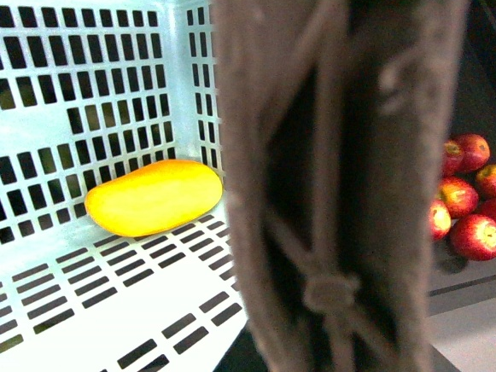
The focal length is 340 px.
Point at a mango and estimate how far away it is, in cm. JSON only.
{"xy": [167, 193], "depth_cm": 29.2}
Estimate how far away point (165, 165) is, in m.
0.307
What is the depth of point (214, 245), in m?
0.272
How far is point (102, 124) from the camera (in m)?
0.284
